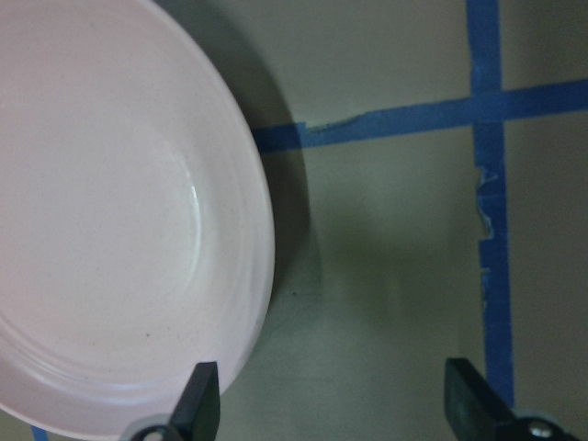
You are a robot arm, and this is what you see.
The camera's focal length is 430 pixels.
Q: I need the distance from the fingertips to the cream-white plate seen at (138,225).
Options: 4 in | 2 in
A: 4 in
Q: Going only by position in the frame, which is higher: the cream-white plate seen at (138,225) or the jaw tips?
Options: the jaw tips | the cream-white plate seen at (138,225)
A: the cream-white plate seen at (138,225)
